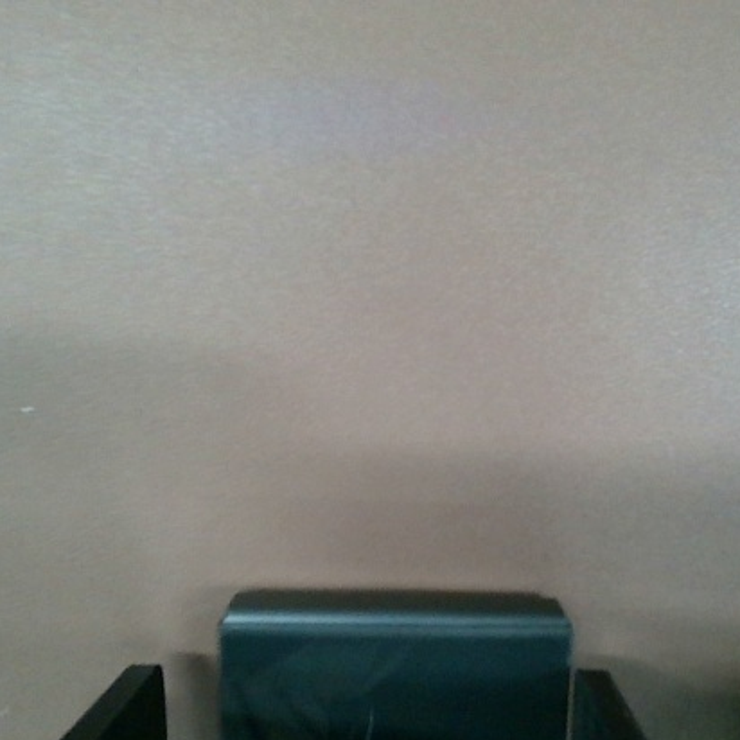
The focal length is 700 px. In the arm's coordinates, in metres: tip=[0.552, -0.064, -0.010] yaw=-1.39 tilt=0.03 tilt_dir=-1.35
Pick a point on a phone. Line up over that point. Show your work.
Phone: pixel (394, 719)
Where the gripper would land: (375, 686)
Offset right in the picture ~ 0.004 m
Offset up in the picture ~ 0.001 m
Picture right, in the arm's axes = (cos(yaw), sin(yaw)) = (cos(-1.39), sin(-1.39)) = (0.180, -0.984)
Picture up, in the arm's axes = (-sin(yaw), cos(yaw)) = (0.984, 0.180)
Move = offset right * picture right + offset up * picture up = 0.004 * (0.180, -0.984) + 0.001 * (0.984, 0.180) = (0.002, -0.004) m
New position = tip + move = (0.552, -0.064) + (0.002, -0.004) = (0.554, -0.068) m
Length of the move = sqrt(0.002**2 + (-0.004)**2) = 0.004 m
Lined up before moving (within 0.02 m)? 0.004 < 0.02, so yes
